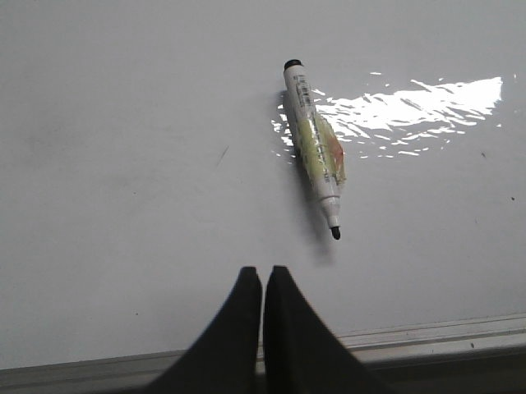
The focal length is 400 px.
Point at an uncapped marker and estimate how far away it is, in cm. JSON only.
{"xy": [313, 148], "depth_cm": 25.8}
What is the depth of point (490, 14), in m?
0.32
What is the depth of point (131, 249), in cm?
26.6
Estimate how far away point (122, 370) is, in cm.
23.7
